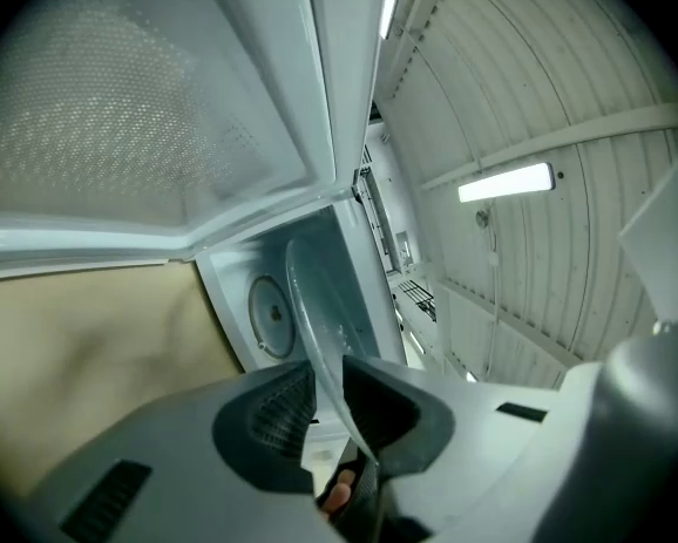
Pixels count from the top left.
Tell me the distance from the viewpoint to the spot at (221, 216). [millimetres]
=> 140 mm
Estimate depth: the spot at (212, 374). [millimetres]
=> 188 mm
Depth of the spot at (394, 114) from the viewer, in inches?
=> 102.0 in
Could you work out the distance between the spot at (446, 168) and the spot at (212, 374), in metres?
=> 3.198 m
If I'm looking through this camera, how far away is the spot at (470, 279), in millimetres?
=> 2599 mm
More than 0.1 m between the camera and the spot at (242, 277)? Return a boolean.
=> true
